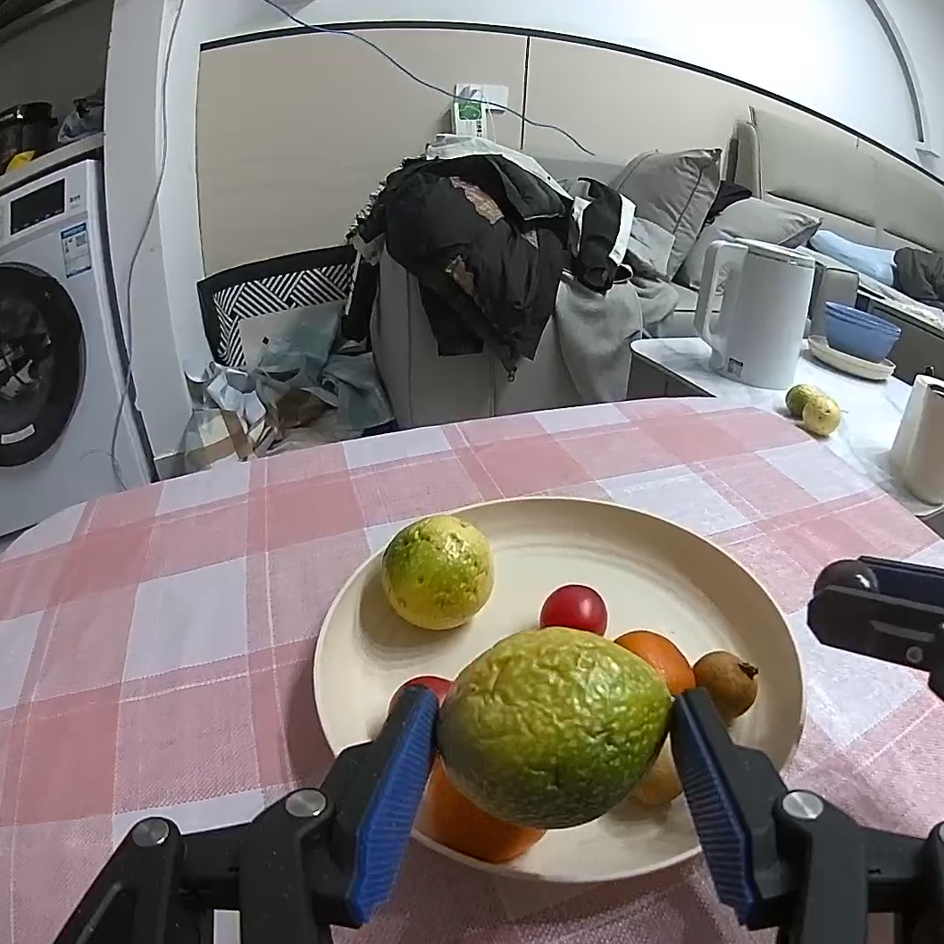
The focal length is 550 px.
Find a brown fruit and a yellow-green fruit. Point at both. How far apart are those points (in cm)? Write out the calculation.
Brown fruit: at (726, 683), depth ≈ 20.0 cm
Yellow-green fruit: at (438, 573), depth ≈ 21.6 cm
Offset in the image plane ≈ 12.0 cm
Depth offset = 21.6 - 20.0 = 1.6 cm
Distance = √(offset in the image plane² + depth offset²) = √(12.0² + 1.6²) = 12.1 cm
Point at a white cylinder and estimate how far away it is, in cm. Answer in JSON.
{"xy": [936, 433], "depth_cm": 50.9}
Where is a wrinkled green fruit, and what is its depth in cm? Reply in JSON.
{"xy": [561, 746], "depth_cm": 10.0}
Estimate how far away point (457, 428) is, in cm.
41.0
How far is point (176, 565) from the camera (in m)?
0.270
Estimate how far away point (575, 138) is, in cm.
147.4
